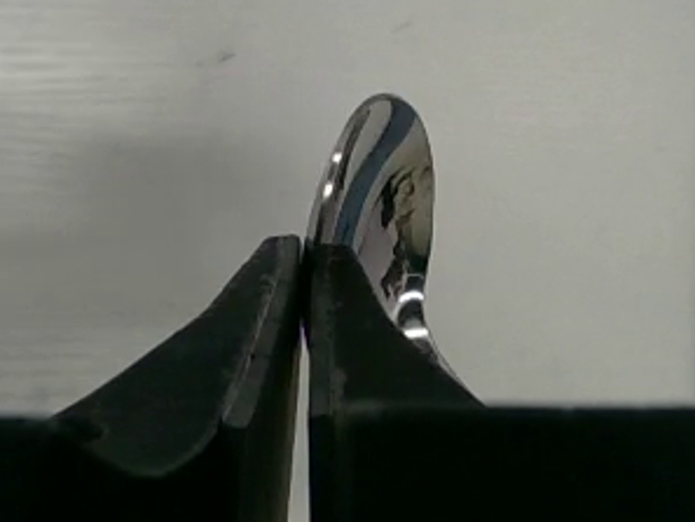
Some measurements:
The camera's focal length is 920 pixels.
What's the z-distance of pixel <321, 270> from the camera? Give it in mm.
About 128 millimeters
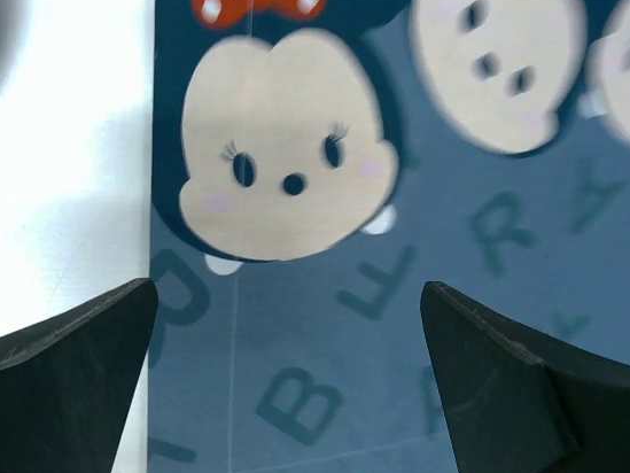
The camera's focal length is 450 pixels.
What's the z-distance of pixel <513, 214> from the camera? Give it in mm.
About 332 millimeters
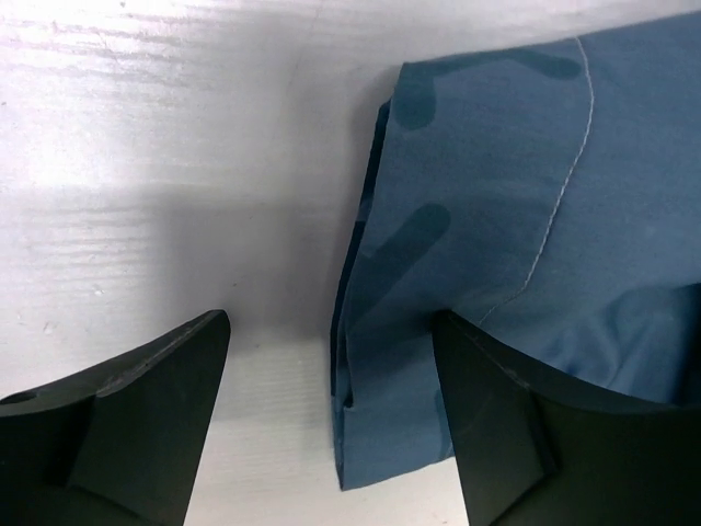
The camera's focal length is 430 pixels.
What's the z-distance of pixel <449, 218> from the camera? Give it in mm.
About 125 millimeters
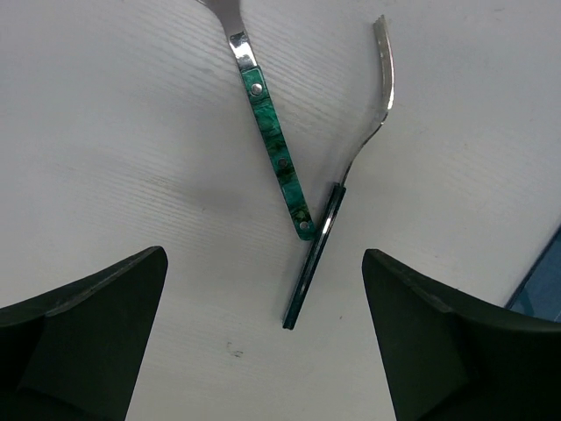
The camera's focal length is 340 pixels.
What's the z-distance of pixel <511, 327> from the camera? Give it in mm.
About 62 millimeters
